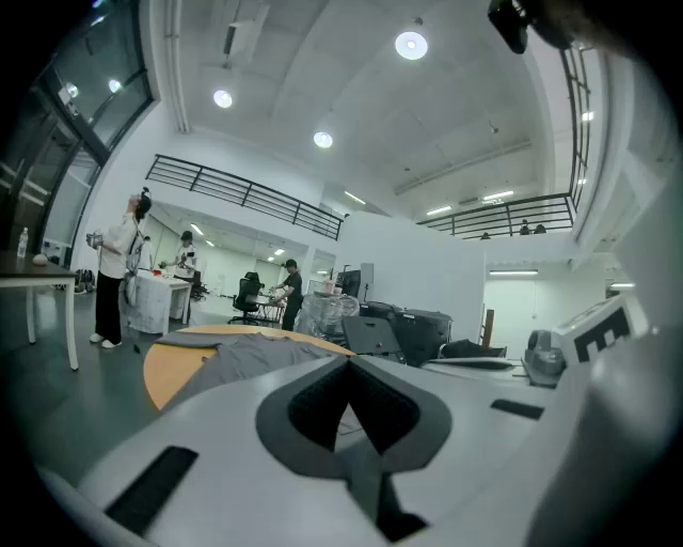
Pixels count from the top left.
Input: How far off is the spot at pixel 346,268 from whoever took this picture? Report lengths in cm. Use a full sentence.
Output: Relative to the camera, the spot at pixel 346,268 sits at a depth of 387 centimetres.
Input: Tell me if the spot at pixel 232,158 is nearer to the camera than 200 centimetres. Yes or no?
Output: No.
Input: What is the distance between the camera and the spot at pixel 476,277? Report lengths in cm. Use a full sentence.
Output: The estimated depth of the spot at pixel 476,277 from the camera is 185 centimetres.
Input: Estimate how far from the lens the spot at pixel 284,151 is. Report lengths in cm. Use a full sentence.
Output: The range from the camera to the spot at pixel 284,151 is 423 centimetres.
Input: What's the depth to the spot at pixel 404,280? Report lengths in cm. Use a full sentence.
Output: From the look of it, the spot at pixel 404,280 is 278 centimetres from the camera.
Input: camera to the spot at pixel 355,197 distance pls
Report lengths in cm. Use a full sentence.
Output: The distance from the camera to the spot at pixel 355,197 is 610 centimetres.
Input: Measure the straight-line distance from the spot at pixel 355,197 to the spot at pixel 232,158. Report lengths in cm. Use a full sentence.
Output: The vector from the spot at pixel 355,197 to the spot at pixel 232,158 has a length of 453 centimetres.
Input: In three-dimensional space, how far apart are the spot at pixel 476,277 and the spot at pixel 346,268? Report lengths in cm. Use a full sentence.
Output: Going straight from the spot at pixel 476,277 to the spot at pixel 346,268 covers 269 centimetres.
